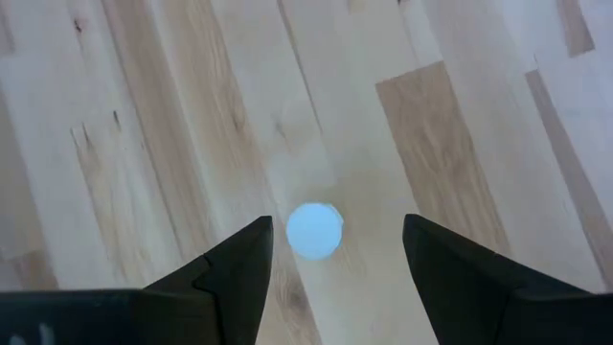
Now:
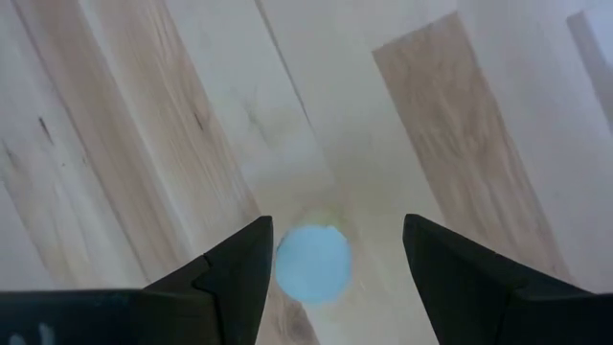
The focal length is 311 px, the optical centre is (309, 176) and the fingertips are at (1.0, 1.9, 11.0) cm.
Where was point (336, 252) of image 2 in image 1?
[331, 223]
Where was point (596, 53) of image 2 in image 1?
[548, 102]
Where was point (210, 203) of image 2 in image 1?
[236, 189]
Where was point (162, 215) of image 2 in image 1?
[198, 196]
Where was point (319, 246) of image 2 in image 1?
[319, 218]
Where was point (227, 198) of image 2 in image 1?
[250, 186]
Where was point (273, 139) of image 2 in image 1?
[292, 143]
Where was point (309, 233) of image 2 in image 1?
[312, 209]
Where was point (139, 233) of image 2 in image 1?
[178, 211]
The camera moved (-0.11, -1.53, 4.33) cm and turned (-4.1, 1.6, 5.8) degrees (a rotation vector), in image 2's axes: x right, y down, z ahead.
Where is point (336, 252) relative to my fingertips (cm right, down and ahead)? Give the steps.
In image 1: (331, 223)
Lens distortion: small
With the camera's turn undone = (331, 223) rotated by (4.1, -1.6, -5.8) degrees = (326, 198)
Disparity in y = 198 - 252 = -54 px
Pixels from centre = 198 - 176 = 22 px
Depth = (focal length · move down - pixels from centre · move ahead) / disparity = (311 · (-1.53) - 22 · 4.33) / (-54) = (-475.83 - 95.26) / (-54) = -571.09 / (-54) = 10.6 cm
Right of the camera = (x - centre x) · depth / focal length = (336 - 309) · 10.6 / 311 = 0.9 cm
Down from the camera = (y - centre y) · depth / focal length = (252 - 176) · 10.6 / 311 = 2.6 cm
Offset = (right, down, depth) - fingertips = (0.9, 2.6, 10.6) - (1.0, 1.9, 11.0) = (-0.1, 0.7, -0.4) cm
If I closed now, would that point be between the fingertips? yes
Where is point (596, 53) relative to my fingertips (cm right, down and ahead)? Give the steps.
In image 1: (548, 102)
Lens distortion: small
With the camera's turn undone = (548, 102) rotated by (4.1, -1.6, -5.8) degrees = (530, 56)
Disparity in x = 530 - 596 = -66 px
Pixels from centre = 530 - 309 = 221 px
Depth = (focal length · move right - pixels from centre · move ahead) / disparity = (311 · (-0.11) - 221 · 4.33) / (-66) = (-34.21 - 956.93) / (-66) = -991.14 / (-66) = 15.0 cm
Right of the camera ≈ 14.0 cm
Down from the camera ≈ -6.0 cm
Offset = (right, down, depth) - fingertips = (14.0, -6.0, 15.0) - (1.0, 1.9, 11.0) = (13.0, -7.9, 4.0) cm
If I closed now, would that point be between the fingertips? no
